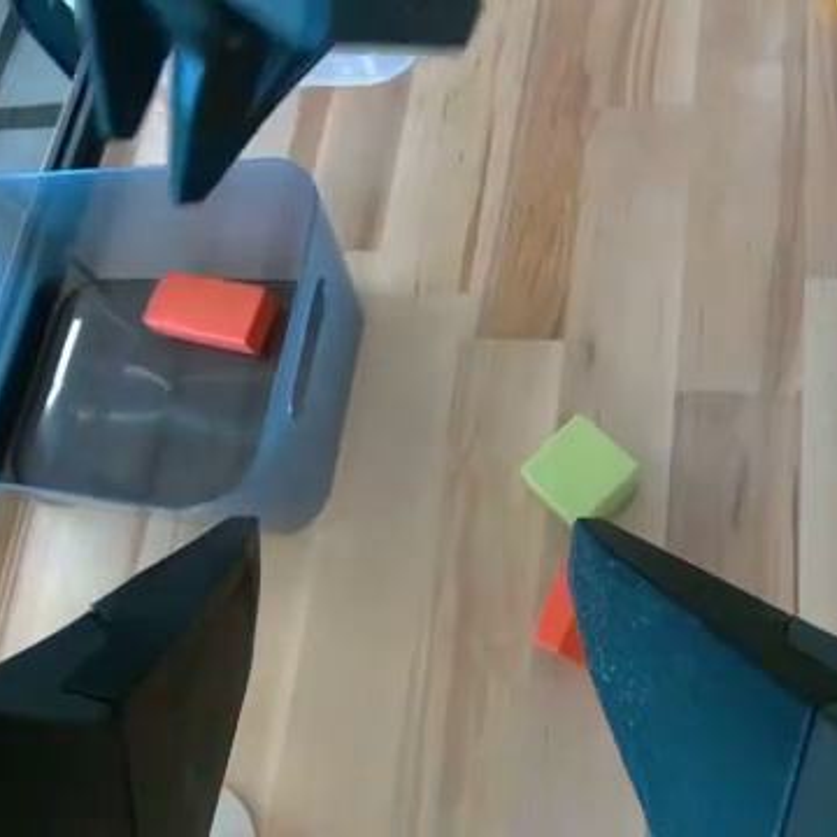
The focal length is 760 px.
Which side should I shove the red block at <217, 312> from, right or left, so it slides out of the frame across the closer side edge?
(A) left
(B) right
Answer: B
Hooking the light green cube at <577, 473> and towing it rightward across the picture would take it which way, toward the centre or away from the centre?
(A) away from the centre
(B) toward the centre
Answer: A
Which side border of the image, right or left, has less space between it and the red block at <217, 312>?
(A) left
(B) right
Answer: A
